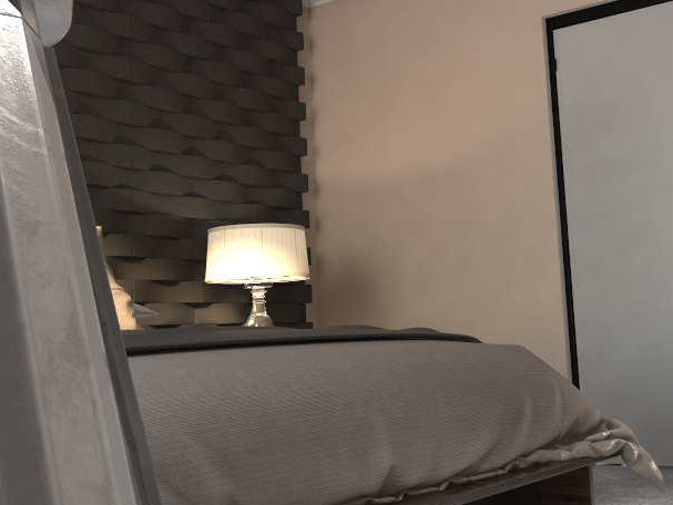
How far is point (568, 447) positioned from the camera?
2600 millimetres

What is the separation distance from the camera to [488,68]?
4.77m

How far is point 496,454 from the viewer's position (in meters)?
2.35

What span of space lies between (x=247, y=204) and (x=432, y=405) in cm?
289

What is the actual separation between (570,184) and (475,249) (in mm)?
578

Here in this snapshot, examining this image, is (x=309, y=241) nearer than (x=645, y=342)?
No

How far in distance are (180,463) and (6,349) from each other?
4.37 ft

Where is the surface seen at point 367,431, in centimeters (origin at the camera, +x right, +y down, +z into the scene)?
(6, 35, 196)

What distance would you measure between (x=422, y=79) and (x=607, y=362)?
5.64ft

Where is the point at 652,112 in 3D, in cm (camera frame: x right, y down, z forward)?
(141, -63, 427)

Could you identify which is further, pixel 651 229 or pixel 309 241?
pixel 309 241

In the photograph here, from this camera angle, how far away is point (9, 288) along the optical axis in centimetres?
30

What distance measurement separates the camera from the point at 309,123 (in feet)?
18.0

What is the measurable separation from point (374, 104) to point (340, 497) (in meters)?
3.58

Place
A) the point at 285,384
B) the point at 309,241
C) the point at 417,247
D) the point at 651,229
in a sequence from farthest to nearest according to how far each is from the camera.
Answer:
the point at 309,241, the point at 417,247, the point at 651,229, the point at 285,384

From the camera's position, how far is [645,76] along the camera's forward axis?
4.29m

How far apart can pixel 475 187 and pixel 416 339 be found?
2.26 meters

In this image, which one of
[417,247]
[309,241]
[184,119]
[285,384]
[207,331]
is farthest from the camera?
[309,241]

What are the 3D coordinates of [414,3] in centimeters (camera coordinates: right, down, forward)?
(41, -132, 508)

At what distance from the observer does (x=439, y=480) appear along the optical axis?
214 cm

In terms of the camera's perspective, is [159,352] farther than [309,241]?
No

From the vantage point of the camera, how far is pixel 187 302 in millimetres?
4572

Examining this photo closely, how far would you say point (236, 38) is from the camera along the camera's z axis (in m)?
4.96
